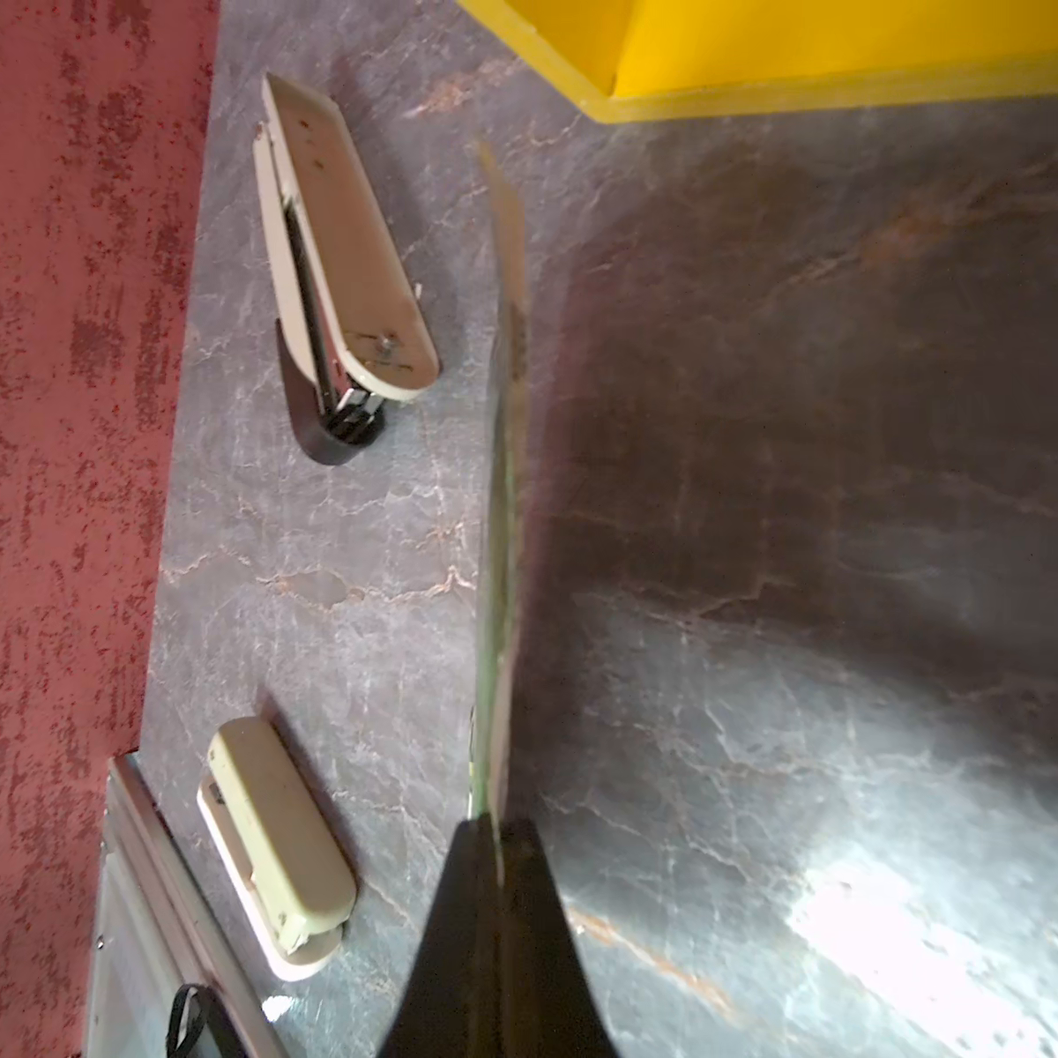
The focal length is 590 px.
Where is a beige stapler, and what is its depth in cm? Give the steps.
Position in the image: (281, 844)
Edges: (226, 869), (325, 822)
Size in the image = sqrt((325 - 226)^2 + (869 - 822)^2) = 110 px
Physical size: about 5.0 cm
Depth = focal length * physical size / size in the image = 590 * 5.0 / 110 = 26.8 cm
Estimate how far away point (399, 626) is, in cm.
23.2
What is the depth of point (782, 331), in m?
0.134
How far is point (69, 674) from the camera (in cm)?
45.4
